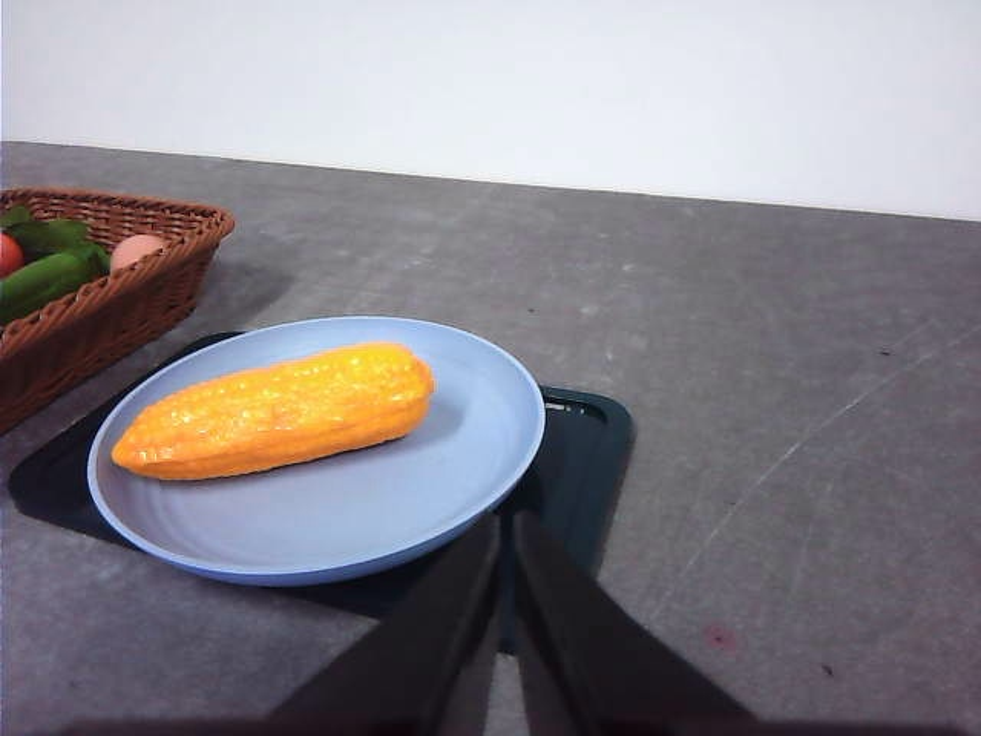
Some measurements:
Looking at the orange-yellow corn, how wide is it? 0.045 m
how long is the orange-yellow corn 0.138 m
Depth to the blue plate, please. 0.323 m
